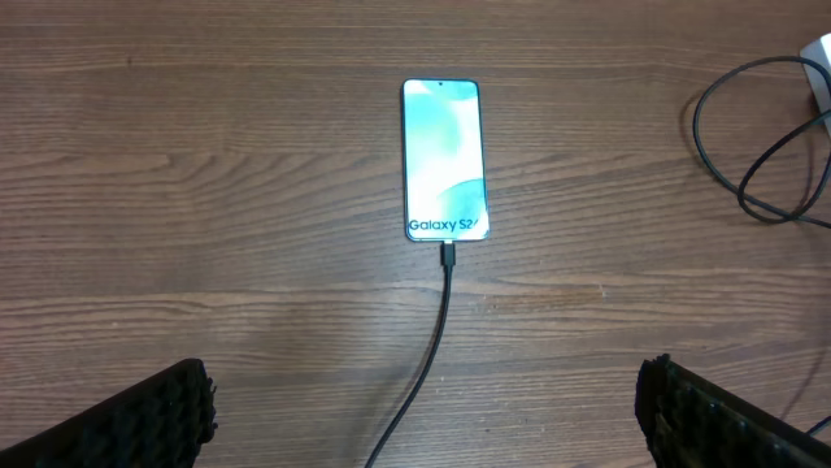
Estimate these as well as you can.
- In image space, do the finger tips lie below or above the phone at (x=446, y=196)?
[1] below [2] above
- [1] below
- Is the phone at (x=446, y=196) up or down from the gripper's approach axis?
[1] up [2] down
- [2] down
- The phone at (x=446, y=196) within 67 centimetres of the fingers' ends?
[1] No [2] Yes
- [2] Yes
